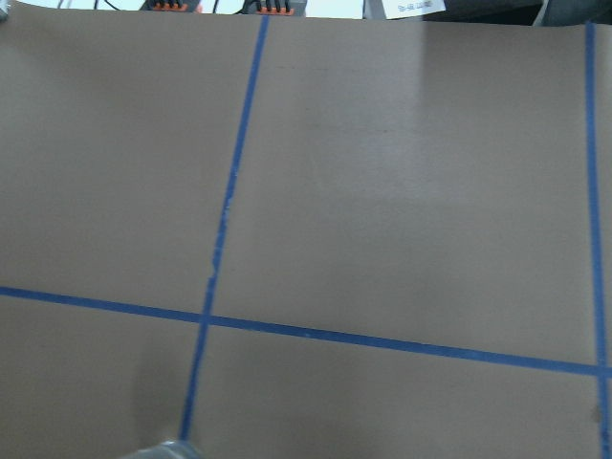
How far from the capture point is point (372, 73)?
0.545m

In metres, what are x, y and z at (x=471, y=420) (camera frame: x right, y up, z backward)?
(0.159, -0.186, -0.427)

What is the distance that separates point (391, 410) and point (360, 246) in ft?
0.557

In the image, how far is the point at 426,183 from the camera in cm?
49.9

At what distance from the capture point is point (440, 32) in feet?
1.810

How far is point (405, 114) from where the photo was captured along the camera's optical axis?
52.5 centimetres

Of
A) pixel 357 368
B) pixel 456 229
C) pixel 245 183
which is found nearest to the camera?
pixel 357 368

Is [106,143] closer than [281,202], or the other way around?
[281,202]

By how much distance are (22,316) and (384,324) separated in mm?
408

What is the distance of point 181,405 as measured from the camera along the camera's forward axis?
1.501 feet

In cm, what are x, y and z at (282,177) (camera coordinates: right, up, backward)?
(-2.9, 6.0, -51.9)

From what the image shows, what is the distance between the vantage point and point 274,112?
0.545 meters

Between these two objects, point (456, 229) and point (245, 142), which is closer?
point (456, 229)

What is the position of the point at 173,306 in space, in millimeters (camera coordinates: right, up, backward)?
(-147, -87, -488)

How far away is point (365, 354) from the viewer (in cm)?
45.4

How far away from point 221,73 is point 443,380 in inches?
17.61

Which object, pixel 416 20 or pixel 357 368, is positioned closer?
pixel 357 368

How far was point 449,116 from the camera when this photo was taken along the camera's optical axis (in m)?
0.519

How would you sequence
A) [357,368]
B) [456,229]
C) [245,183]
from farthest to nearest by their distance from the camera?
[245,183] → [456,229] → [357,368]

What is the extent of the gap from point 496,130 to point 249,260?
1.048 feet

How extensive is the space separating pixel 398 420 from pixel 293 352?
0.402ft

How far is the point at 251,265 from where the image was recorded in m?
0.493

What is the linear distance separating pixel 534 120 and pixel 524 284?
191 mm
